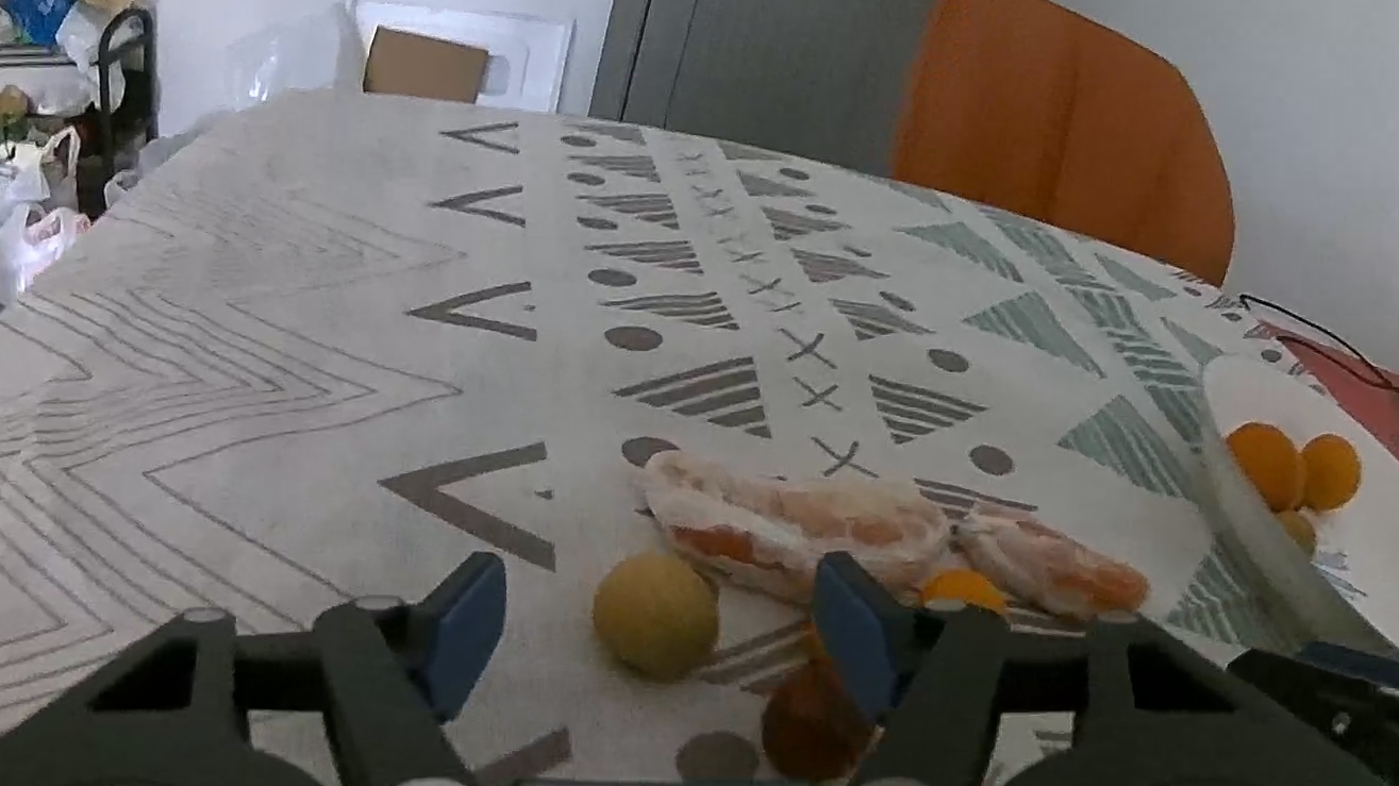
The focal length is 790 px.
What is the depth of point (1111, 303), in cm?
41.2
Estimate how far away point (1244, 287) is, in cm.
95.6
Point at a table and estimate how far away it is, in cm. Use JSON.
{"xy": [246, 331], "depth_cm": 22.5}
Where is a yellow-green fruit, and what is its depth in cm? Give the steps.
Pixel: (654, 616)
Edges: (606, 574), (707, 661)
Apparent span = √((707 − 606)² + (661 − 574)²) = 133 px
True span ≈ 2.9 cm
Depth = focal length × true span / apparent span = 790 × 2.9 / 133 = 17.2 cm
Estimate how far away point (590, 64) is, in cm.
155.5
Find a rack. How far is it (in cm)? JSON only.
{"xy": [107, 89], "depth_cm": 121.8}
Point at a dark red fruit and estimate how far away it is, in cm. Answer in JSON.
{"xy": [810, 717], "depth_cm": 15.1}
